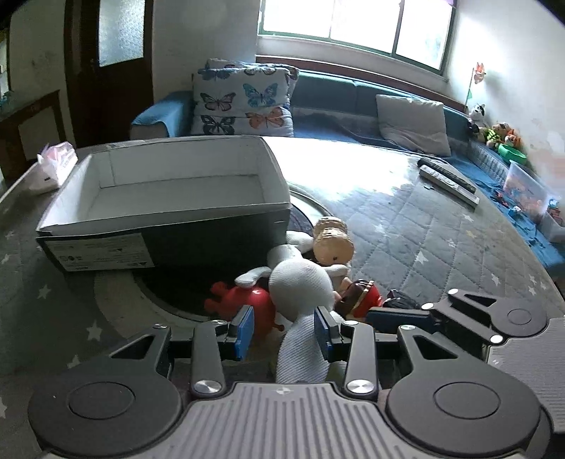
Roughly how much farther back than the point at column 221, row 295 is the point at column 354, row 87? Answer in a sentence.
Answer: Along the depth axis, the point at column 354, row 87 lies beyond the point at column 221, row 295 by 1361 mm.
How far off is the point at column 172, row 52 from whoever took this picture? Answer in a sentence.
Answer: The scene depth at the point at column 172, row 52 is 1367 mm.
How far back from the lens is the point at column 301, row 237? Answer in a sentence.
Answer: The distance between the lens and the point at column 301, row 237 is 302 mm.
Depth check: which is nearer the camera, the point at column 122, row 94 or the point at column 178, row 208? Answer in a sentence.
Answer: Of the point at column 122, row 94 and the point at column 178, row 208, the camera is closer to the point at column 178, row 208.
